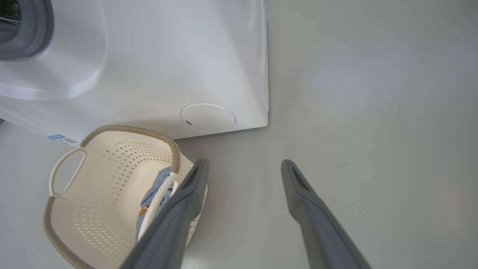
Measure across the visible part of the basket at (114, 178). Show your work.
Physical span ≈ 23.8 cm
Edges: (59, 253), (151, 130)
Span in pixels = √((151 − 59)² + (253 − 130)²) = 154 px
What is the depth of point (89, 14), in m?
0.20
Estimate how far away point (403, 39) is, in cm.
38.0
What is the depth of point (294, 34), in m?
0.51
